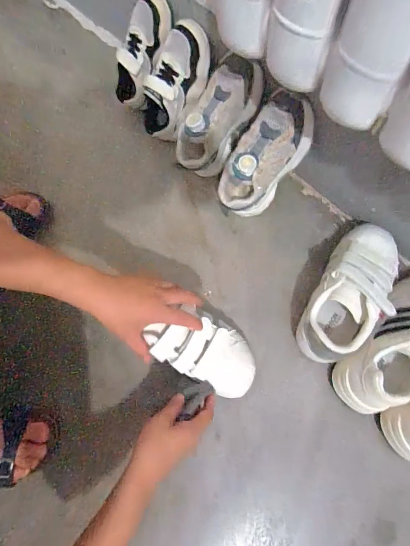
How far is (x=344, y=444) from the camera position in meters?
0.474

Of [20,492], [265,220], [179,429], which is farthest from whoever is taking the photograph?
[265,220]

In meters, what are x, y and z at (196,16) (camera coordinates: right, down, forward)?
(-0.014, -0.400, 0.499)

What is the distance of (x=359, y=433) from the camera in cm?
47.4

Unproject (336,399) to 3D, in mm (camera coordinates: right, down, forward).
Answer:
(201, 195, 491)

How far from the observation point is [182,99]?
0.554m

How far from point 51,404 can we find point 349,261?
49.8 cm

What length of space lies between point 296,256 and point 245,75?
0.991 ft

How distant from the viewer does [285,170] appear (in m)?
0.522

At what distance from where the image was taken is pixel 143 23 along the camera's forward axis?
0.546m

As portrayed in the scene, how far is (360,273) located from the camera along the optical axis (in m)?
0.456

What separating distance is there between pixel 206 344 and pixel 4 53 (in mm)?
604

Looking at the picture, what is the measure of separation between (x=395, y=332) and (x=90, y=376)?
464 mm

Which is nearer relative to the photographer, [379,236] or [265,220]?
[379,236]

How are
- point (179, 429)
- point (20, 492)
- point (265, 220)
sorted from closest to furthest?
point (179, 429), point (20, 492), point (265, 220)

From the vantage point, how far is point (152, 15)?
537 mm

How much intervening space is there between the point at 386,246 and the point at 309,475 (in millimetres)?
364

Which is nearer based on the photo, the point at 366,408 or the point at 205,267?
the point at 366,408

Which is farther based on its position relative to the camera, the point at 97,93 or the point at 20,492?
the point at 97,93

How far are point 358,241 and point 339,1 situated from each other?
1.050 feet

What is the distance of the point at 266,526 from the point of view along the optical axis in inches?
17.74

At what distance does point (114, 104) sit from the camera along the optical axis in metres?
0.619

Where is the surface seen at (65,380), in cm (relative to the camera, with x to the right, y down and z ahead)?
(-22.3, 17.3, 51.4)
